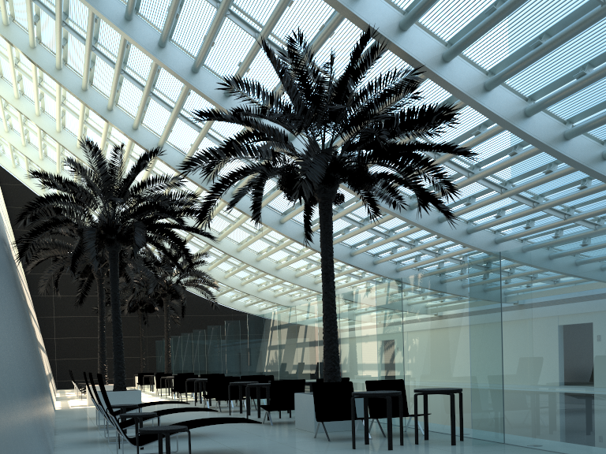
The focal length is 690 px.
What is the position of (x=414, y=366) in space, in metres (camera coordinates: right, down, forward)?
(1.92, 2.37, 11.65)

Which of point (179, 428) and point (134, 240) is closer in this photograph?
point (179, 428)

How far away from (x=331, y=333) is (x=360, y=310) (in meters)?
1.83

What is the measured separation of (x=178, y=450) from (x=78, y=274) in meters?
11.8

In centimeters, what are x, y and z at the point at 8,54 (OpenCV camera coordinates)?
(-1003, -572, 2494)

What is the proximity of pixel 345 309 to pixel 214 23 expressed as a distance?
22.0 ft

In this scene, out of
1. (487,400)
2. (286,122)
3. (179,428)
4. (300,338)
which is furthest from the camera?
(300,338)

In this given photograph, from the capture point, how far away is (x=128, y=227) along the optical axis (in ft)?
56.2

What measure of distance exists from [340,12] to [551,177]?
5968 millimetres

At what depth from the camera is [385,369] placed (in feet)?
39.0

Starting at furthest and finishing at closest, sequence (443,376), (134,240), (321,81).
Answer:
(134,240)
(321,81)
(443,376)

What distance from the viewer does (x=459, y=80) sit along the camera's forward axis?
44.0 feet

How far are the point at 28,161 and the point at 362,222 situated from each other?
2169 cm

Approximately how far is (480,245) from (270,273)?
40.8 feet

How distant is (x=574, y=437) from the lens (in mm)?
7972

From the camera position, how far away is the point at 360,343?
45.1 feet

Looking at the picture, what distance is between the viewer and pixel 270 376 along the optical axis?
17.9 m

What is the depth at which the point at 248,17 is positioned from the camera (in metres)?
15.8

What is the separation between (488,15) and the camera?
40.1 feet

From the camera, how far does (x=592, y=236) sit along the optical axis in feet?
26.6

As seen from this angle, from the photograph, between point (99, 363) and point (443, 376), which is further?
point (99, 363)

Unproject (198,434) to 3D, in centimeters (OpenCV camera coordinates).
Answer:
(-182, 356, 1148)

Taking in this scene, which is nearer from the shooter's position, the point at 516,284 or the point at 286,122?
the point at 516,284
